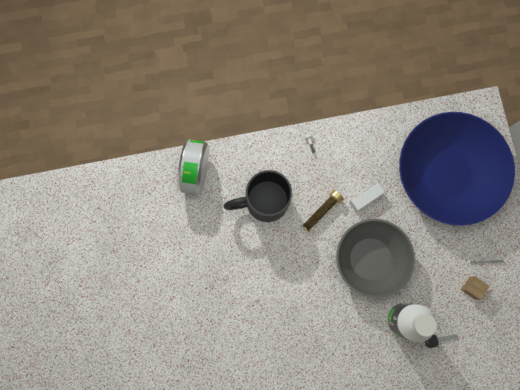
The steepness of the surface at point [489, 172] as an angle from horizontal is 42°.
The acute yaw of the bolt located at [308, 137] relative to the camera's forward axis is 21°.
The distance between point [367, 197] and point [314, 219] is 3.7 inches.
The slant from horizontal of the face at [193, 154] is 17°.
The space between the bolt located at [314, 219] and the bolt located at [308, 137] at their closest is 2.7 inches.
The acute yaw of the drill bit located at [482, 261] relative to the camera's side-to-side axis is 2°.
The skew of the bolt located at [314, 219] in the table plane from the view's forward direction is 41°.
